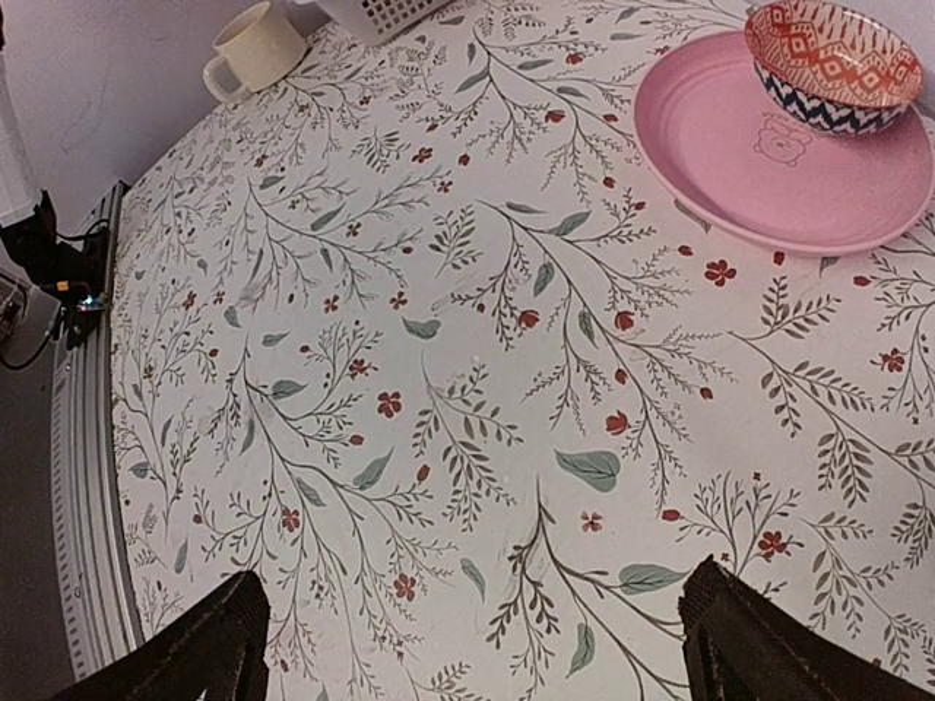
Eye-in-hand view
Up or down in my own frame, to aim at the thick lip at 751,21?
The answer is up.
left or right for the thick lip at 751,21
Right, judging by the image.
From the tips of the fingers, how far forward along the approach axis is the thick lip at 751,21?
About 23.2 cm along the axis.
